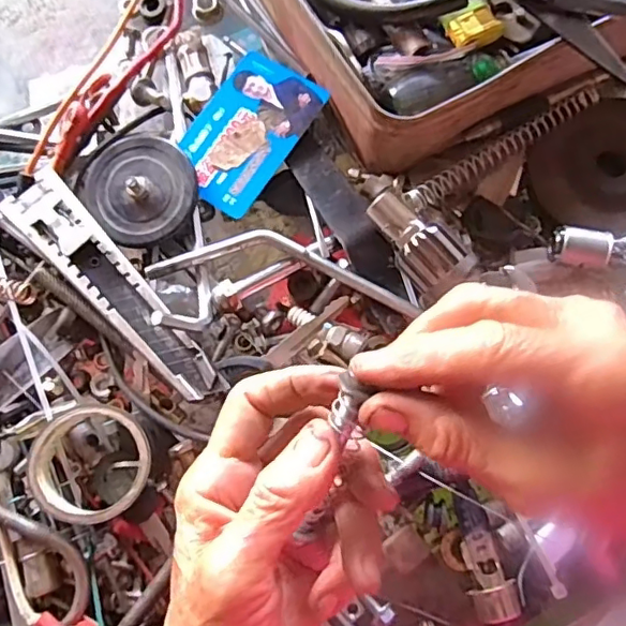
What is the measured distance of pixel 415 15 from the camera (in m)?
0.289

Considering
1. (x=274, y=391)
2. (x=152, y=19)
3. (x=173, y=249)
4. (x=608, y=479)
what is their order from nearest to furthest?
(x=608, y=479) < (x=274, y=391) < (x=173, y=249) < (x=152, y=19)

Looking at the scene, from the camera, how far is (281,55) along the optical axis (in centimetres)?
34.5

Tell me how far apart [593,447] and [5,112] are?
13.53 inches

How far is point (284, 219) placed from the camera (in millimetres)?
326

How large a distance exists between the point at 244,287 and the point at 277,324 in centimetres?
2.8

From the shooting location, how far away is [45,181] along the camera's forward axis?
30.6 centimetres

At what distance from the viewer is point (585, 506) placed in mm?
194

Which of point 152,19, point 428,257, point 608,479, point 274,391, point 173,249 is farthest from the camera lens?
point 152,19

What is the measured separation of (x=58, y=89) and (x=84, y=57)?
25mm

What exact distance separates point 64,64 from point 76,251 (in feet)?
0.445

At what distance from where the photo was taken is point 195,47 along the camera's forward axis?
1.091 feet

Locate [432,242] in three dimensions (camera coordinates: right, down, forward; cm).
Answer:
(5.6, -3.3, 27.7)

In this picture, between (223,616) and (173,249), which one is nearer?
(223,616)

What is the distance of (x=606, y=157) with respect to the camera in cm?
31.6

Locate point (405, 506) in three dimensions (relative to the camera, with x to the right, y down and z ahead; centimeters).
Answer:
(4.4, 9.2, 28.3)

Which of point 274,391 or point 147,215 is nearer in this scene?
point 274,391

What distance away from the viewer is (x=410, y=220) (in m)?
0.285

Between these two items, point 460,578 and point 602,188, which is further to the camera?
point 602,188

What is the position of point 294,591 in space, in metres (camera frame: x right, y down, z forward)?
(-0.008, 0.112, 0.241)

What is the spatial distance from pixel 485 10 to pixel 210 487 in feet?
0.841

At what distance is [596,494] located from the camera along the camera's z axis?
19.2 cm

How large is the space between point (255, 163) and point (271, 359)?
0.103m
